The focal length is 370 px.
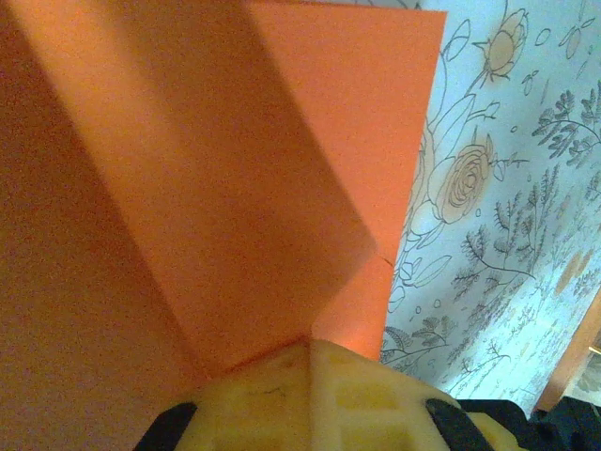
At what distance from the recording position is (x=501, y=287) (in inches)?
7.15

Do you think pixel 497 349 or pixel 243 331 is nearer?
pixel 243 331

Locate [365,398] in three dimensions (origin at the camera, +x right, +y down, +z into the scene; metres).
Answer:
(0.012, 0.034, 0.071)

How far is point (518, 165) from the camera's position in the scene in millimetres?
136

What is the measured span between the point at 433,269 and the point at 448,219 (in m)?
0.018

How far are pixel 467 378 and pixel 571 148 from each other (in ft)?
0.436

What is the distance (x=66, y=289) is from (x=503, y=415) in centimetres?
14.7

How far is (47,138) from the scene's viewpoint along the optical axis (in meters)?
0.043

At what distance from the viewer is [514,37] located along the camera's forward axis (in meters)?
0.100

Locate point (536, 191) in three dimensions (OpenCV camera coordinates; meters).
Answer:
(0.102, -0.015, 0.159)

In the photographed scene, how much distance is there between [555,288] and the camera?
26.6cm

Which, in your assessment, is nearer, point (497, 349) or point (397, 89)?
point (397, 89)

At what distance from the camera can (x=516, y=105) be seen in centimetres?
11.6

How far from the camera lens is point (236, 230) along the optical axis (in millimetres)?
65

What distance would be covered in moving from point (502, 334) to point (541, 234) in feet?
0.231

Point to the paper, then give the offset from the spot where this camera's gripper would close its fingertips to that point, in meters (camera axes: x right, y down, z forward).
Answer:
(188, 188), offset (-0.020, -0.040, -0.037)

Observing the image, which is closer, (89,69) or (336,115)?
(89,69)

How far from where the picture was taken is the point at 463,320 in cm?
16.4
